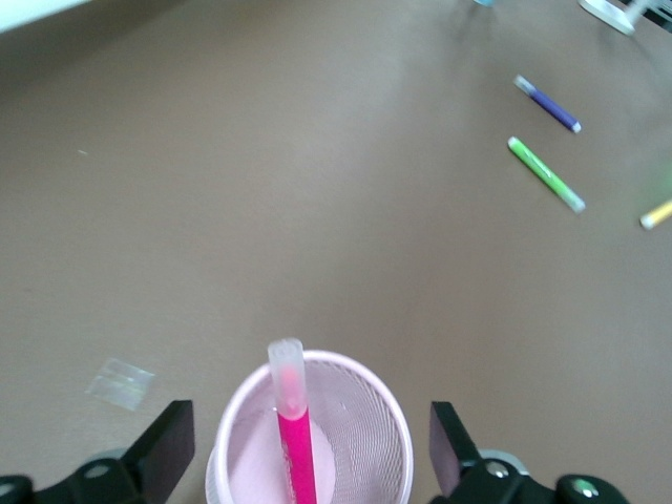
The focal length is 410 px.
Does the pink marker at (293, 420) appear on the right-hand side relative to the gripper? True or false?
Answer: False.
In the camera's picture, would you move the gripper up or down to point at the pink marker at (293, 420)?
Answer: I'd say down.
how far away is the pink marker at (293, 420) from the camera in this shot
(Unit: centimetres) No need to be exact.
Answer: Somewhere near 20 cm.
